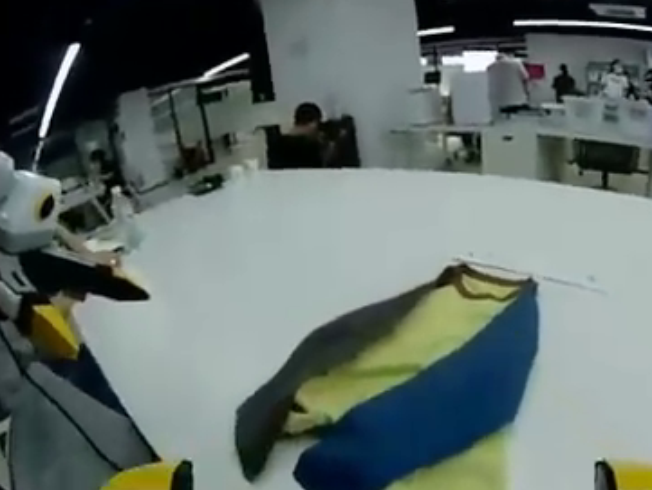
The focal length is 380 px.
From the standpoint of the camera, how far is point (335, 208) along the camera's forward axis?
110.4 cm

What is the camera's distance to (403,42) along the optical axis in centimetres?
324.2

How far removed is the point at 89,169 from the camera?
5.027 meters

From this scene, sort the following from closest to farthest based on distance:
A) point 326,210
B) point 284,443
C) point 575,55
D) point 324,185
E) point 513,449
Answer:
point 513,449 < point 284,443 < point 326,210 < point 324,185 < point 575,55

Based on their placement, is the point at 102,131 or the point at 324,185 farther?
the point at 102,131

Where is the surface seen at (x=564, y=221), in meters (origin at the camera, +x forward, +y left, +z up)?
(0.746, -0.531, 0.069)

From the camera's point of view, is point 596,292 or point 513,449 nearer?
point 513,449

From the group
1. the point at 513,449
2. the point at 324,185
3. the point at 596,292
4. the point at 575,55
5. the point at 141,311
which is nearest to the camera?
the point at 513,449

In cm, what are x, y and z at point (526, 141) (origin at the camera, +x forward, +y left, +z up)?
(216.6, -124.9, 70.6)

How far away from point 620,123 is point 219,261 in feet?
7.740

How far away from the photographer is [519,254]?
646 mm

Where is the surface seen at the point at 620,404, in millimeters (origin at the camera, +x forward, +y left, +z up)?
(291, -309, -163)

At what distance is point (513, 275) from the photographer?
22.89 inches

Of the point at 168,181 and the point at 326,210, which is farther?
the point at 168,181

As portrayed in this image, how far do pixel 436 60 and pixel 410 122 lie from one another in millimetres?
3281

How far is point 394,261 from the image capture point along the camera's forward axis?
71.4 cm

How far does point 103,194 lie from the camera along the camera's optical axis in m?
4.948

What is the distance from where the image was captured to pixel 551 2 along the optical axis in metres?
4.363

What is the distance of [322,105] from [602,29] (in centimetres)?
492.2

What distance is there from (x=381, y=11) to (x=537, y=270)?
3277 millimetres

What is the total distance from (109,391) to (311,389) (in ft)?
1.232

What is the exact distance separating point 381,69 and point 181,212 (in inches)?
92.94

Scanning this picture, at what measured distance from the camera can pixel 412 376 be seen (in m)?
0.401
